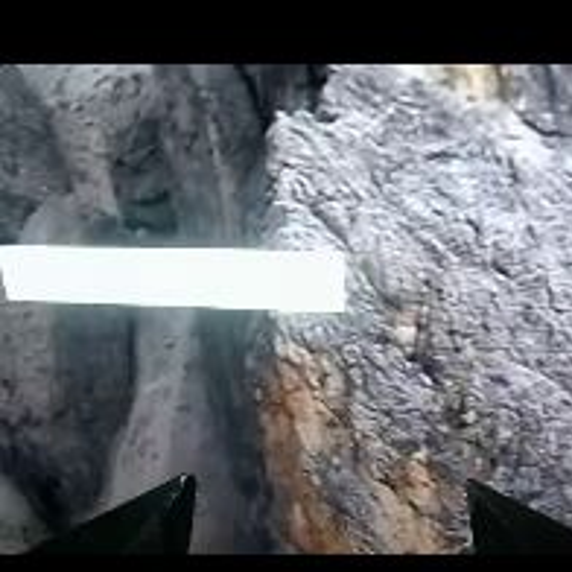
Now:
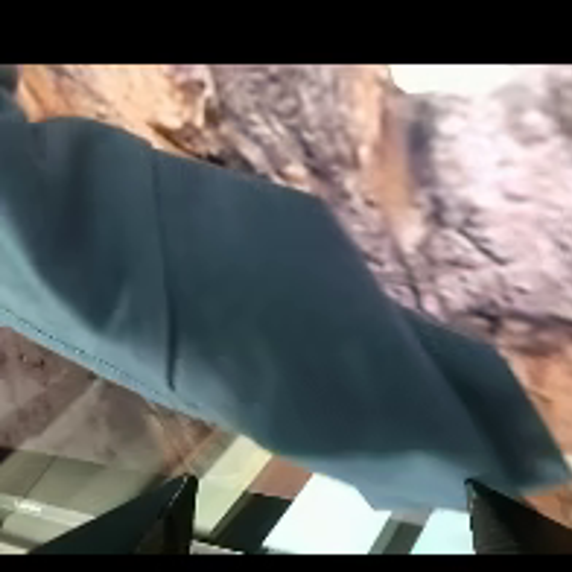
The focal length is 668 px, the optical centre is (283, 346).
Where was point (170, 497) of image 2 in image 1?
on the gripper
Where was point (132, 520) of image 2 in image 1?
on the gripper
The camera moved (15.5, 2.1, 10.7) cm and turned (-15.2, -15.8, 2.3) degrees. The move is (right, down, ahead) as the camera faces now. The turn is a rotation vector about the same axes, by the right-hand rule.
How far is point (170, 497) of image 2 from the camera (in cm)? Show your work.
Same point in image 1: it moves with the camera, so can't triangulate
Estimated depth ~ 17.9 cm
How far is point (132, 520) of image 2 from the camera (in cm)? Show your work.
Same point in image 1: it moves with the camera, so can't triangulate
Estimated depth ~ 15.9 cm
